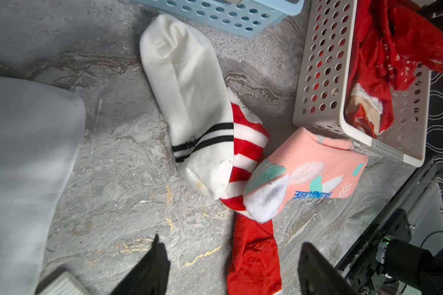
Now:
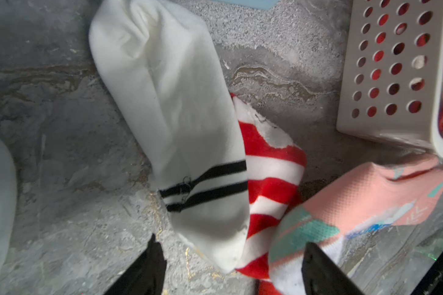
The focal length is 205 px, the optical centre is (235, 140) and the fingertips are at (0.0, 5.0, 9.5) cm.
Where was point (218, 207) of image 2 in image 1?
[215, 149]
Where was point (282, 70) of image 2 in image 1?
[257, 78]
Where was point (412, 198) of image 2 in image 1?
[341, 173]
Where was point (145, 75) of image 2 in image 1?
[171, 69]
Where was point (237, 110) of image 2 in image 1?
[229, 94]
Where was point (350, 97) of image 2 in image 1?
[301, 101]
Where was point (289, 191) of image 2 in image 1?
[258, 152]
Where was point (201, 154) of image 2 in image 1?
[204, 120]
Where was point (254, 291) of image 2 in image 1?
[231, 231]
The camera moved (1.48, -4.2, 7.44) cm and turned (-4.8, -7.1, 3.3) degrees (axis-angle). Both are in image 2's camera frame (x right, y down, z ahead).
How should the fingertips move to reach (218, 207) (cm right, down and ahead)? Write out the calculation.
Same point in image 1: (215, 149)
Lens distortion: small
Without the rotation = (215, 149) rotated by (4.8, 7.1, -3.3) degrees = (241, 132)
Parallax in y = 132 - 207 = -75 px
Pixels from centre = 132 - 140 = -8 px
Depth = (focal length × move down - pixels from centre × move ahead) / parallax = (205 × (-4.2) - (-8) × 7.44) / (-75) = (-861 - (-59.52)) / (-75) = -801.48 / (-75) = 10.7 cm
Right of the camera ≈ -0.9 cm
Down from the camera ≈ 3.3 cm
Offset = (right, down, depth) - fingertips = (-0.9, 3.3, 10.7) - (0.0, 5.0, 9.5) = (-0.9, -1.7, 1.2) cm
Would the fingertips close on that exact spot? no
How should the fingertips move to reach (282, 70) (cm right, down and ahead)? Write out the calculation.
Same point in image 1: (257, 78)
Lens distortion: small, but non-square pixels can throw off triangulation
Depth by eye ≈ 18.3 cm
Right of the camera ≈ 4.2 cm
Down from the camera ≈ -5.8 cm
Offset = (right, down, depth) - fingertips = (4.2, -5.8, 18.3) - (0.0, 5.0, 9.5) = (4.2, -10.8, 8.8) cm
Would the fingertips close on that exact spot? no
